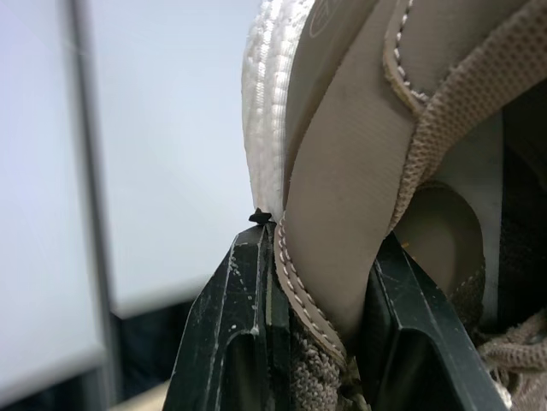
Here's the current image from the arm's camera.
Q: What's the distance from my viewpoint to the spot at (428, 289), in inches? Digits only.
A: 2.4
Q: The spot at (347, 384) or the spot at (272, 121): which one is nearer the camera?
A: spot at (347, 384)
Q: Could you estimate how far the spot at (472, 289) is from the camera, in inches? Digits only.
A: 3.7
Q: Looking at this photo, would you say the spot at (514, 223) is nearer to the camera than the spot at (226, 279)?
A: No
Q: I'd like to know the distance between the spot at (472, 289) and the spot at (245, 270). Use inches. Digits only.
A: 2.7
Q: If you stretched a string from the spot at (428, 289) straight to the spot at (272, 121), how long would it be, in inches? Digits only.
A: 2.3
